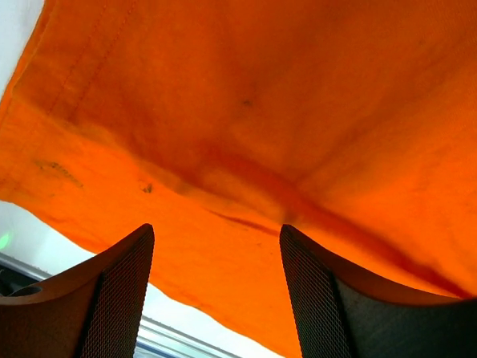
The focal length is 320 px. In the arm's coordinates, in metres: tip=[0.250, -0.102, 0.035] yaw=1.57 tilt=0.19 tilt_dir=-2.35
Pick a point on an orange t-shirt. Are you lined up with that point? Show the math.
Orange t-shirt: pixel (214, 122)
Going straight down, the gripper lands at: (222, 195)
Gap right in the picture ≈ -0.004 m
Gap up in the picture ≈ 0.045 m
Picture right, in the arm's axes = (cos(yaw), sin(yaw)) = (cos(1.57), sin(1.57)) = (0.001, 1.000)
Picture up, in the arm's axes = (-sin(yaw), cos(yaw)) = (-1.000, 0.001)
Move = gap right × picture right + gap up × picture up = -0.004 × (0.001, 1.000) + 0.045 × (-1.000, 0.001) = (-0.045, -0.004) m
Goal = tip + move = (0.250, -0.102) + (-0.045, -0.004) = (0.205, -0.106) m
Distance to move = √((-0.045)² + (-0.004)²) = 0.045 m
Lined up (within 0.02 m)? 0.045 ≥ 0.02, so no
